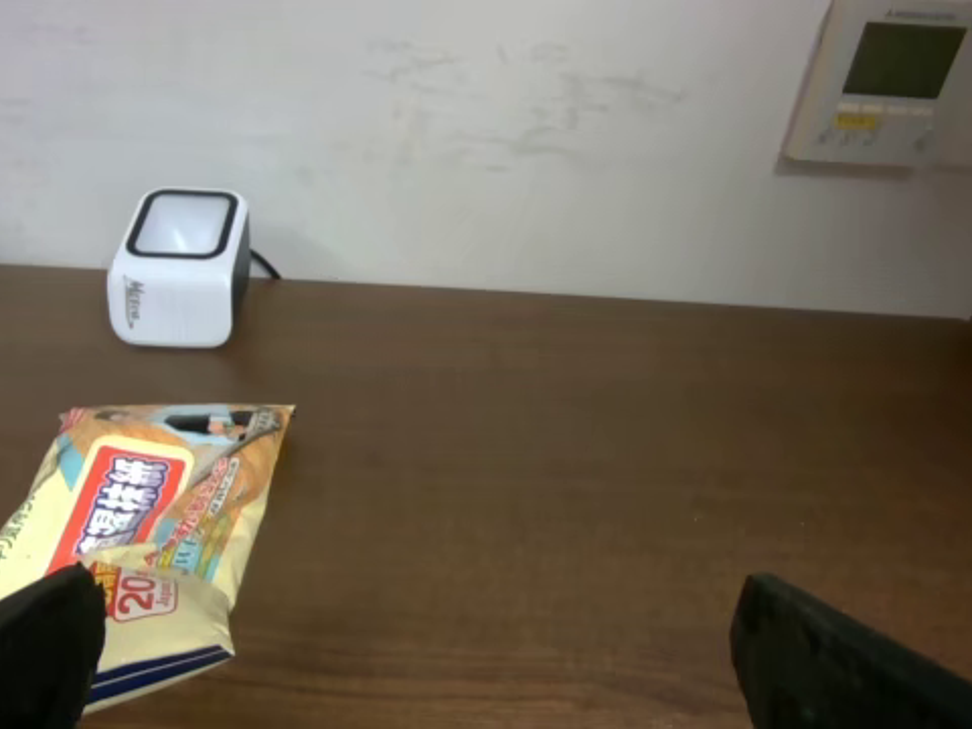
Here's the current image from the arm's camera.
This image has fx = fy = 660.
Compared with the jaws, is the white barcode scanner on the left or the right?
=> Left
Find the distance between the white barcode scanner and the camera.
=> 47.6 cm
